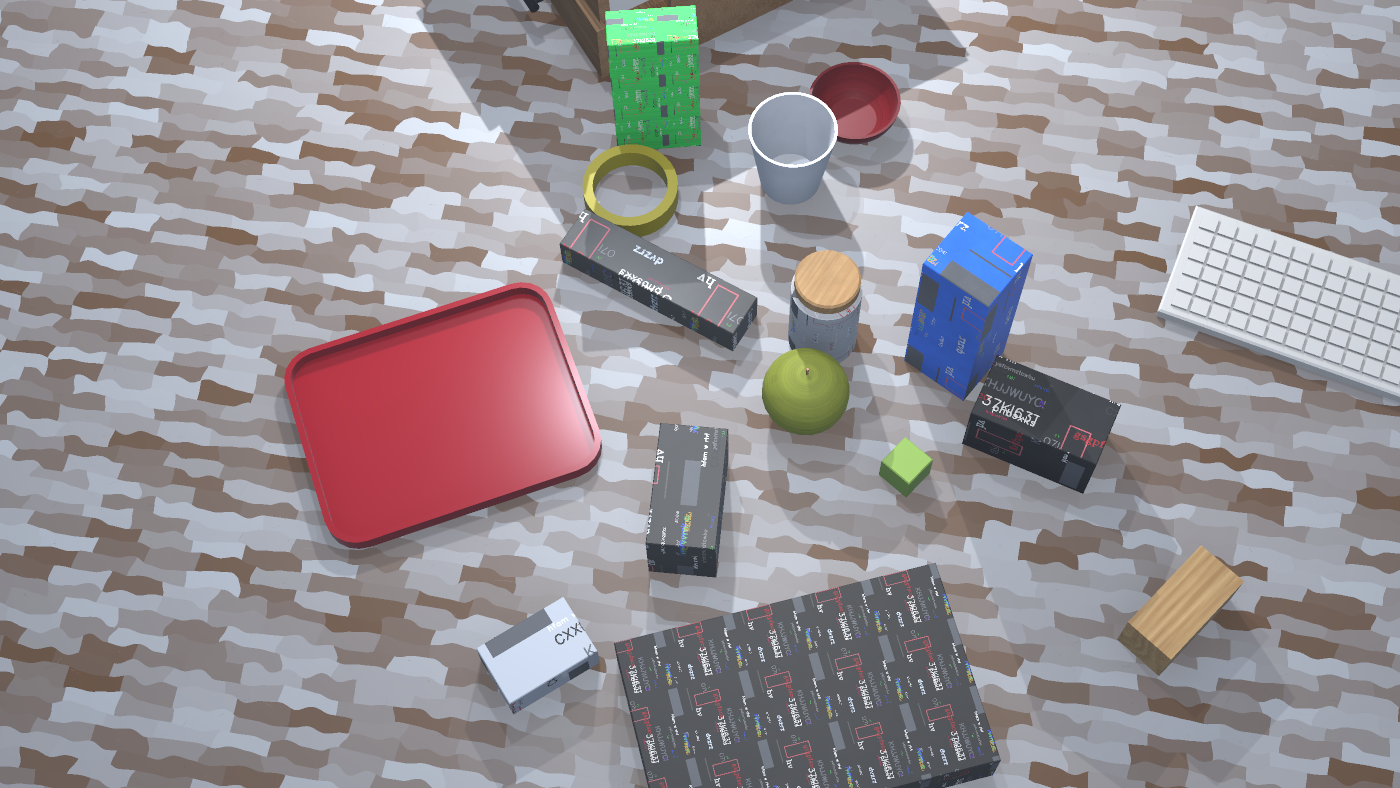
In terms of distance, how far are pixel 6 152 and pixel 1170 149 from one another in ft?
3.959

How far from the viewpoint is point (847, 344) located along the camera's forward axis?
1.749m

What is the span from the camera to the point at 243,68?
6.369 feet

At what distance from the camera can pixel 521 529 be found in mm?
1712

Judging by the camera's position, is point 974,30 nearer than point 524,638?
No

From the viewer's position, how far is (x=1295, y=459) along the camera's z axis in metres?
1.731

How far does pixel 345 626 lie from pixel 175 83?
25.36 inches

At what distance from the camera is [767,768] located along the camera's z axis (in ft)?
5.108

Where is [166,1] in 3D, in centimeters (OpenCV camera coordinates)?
(-57.9, -42.6, 198.0)

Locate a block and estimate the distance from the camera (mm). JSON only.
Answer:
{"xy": [1179, 610], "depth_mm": 1616}

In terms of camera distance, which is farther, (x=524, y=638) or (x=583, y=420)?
(x=583, y=420)

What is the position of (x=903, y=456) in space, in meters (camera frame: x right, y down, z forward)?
(0.190, 0.058, 1.701)

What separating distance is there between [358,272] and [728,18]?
18.67 inches

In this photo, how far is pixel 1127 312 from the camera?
5.908 feet

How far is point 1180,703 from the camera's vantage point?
1.632m

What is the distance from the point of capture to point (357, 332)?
1804 mm

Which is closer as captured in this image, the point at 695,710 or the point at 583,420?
the point at 695,710

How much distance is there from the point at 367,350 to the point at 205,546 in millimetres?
245
